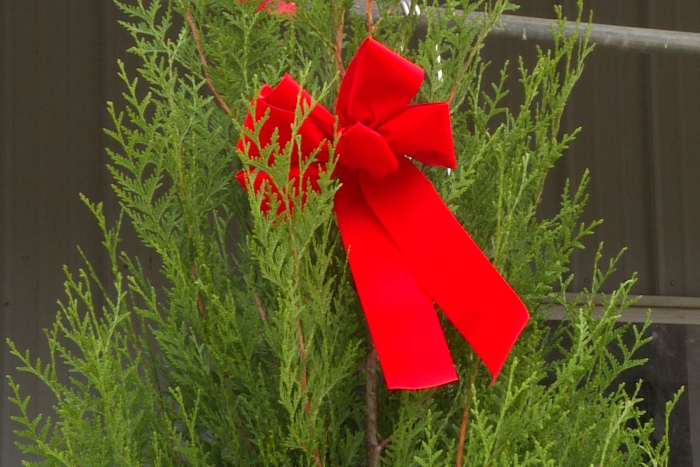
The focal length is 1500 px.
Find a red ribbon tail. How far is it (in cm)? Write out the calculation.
Location: (447, 262)
Endpoints: (386, 178), (510, 348)
Size in the image = sqrt((510 - 386)**2 + (348 - 178)**2) = 210 px
Real size ~ 19.1 cm
Distance = focal length * real size / size in the image = 1500 * 19.1 / 210 = 136.4 cm
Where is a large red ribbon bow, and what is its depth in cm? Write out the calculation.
Location: (399, 218)
Endpoints: (340, 86), (494, 377)
Size in the image = sqrt((494 - 340)**2 + (377 - 86)**2) = 329 px
Real size ~ 29.9 cm
Distance = focal length * real size / size in the image = 1500 * 29.9 / 329 = 136.3 cm
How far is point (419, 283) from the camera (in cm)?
136.8
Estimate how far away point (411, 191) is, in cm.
139.4
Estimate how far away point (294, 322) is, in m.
1.32
